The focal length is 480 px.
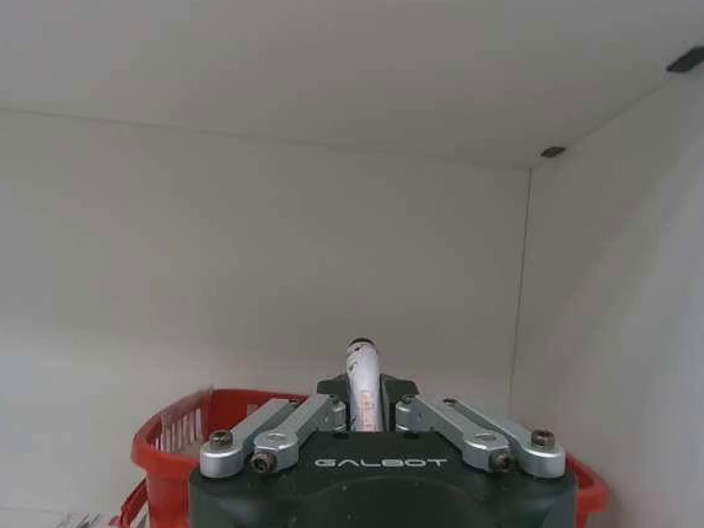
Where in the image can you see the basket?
(164, 442)

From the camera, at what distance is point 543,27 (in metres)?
0.23

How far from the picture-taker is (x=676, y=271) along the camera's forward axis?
238 mm

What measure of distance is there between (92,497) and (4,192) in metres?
0.28

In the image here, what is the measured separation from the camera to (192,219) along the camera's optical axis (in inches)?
16.31

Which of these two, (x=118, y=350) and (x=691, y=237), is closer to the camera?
(x=691, y=237)

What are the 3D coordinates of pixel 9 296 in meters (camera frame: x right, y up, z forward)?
(-0.297, -0.028, 0.405)

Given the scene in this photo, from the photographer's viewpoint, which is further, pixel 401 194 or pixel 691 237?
pixel 401 194

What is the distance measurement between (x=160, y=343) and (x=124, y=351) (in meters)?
0.03

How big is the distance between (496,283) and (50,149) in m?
0.40

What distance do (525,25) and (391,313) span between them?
0.814ft

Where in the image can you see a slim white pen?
(361, 356)

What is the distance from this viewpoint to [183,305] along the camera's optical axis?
412 millimetres

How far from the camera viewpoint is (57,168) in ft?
1.35

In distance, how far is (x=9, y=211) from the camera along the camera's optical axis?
1.338ft

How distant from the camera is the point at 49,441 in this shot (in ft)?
1.31

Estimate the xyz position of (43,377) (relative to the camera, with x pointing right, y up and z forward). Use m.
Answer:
(-0.267, -0.098, 0.404)

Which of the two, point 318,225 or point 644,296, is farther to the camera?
point 318,225

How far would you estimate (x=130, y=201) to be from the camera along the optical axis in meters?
0.41
